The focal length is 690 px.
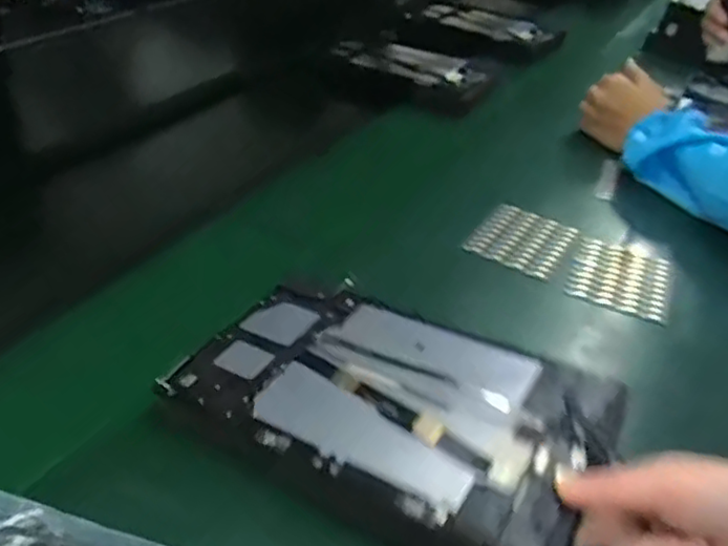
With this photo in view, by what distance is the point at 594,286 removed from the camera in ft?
1.93

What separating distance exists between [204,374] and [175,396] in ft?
0.07

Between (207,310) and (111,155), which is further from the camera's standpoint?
(111,155)

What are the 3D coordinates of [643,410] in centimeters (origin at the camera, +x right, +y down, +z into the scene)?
(19.8, 9.7, 48.9)

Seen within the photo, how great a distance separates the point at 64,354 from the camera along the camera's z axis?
66.0 centimetres

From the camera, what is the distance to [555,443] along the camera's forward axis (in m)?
0.37

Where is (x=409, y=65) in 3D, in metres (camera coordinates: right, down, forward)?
(0.062, -0.282, 0.940)

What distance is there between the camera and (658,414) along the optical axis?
0.49 meters

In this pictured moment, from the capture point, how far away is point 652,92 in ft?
2.55

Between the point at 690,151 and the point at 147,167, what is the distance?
1244 mm

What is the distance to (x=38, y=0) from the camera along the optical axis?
3.547ft

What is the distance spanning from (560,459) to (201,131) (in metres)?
1.35

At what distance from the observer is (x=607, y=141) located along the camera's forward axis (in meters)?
0.81

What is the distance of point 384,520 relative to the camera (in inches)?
13.50

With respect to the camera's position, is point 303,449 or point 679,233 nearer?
point 303,449

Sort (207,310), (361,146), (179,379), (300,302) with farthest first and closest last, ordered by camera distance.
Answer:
(361,146), (207,310), (300,302), (179,379)

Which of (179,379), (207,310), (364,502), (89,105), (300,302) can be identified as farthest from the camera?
(89,105)

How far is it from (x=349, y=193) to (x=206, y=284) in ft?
1.40

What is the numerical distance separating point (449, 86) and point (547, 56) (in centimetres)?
27.1

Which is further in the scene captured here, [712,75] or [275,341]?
[712,75]

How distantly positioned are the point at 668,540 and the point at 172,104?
4.626 ft

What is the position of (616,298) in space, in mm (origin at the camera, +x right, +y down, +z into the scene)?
(210, 21, 574)

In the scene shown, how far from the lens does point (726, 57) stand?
0.93m
